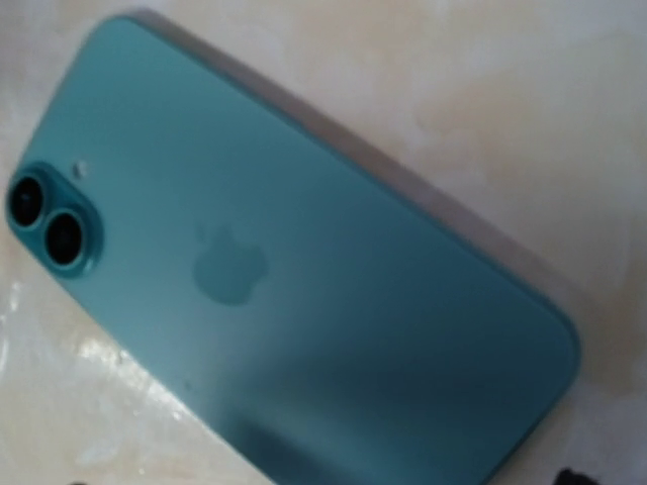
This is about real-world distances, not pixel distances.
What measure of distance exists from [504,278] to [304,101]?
0.197ft

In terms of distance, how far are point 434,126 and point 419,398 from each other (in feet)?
0.19

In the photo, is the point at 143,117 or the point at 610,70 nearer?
the point at 610,70

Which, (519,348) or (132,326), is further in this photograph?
(132,326)

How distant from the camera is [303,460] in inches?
4.43

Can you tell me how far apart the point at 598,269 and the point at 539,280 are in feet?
0.04

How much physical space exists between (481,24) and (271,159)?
5.6 centimetres

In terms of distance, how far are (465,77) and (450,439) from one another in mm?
78

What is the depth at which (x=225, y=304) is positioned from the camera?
0.383 feet

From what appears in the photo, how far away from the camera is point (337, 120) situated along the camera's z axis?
0.12m

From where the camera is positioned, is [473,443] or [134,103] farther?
[134,103]

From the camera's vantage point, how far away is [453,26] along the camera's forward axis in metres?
0.11

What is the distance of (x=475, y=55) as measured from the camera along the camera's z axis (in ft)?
0.35

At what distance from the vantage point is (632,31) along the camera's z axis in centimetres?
9.7

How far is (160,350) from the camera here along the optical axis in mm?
122

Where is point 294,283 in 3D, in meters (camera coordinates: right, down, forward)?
(-0.005, 0.009, 0.112)

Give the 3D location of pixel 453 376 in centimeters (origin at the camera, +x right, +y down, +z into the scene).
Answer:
(2.8, 2.7, 10.2)

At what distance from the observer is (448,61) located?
0.11 metres

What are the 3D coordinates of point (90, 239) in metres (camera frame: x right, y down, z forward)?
(-0.058, -0.001, 0.126)

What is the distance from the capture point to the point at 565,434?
4.00 inches
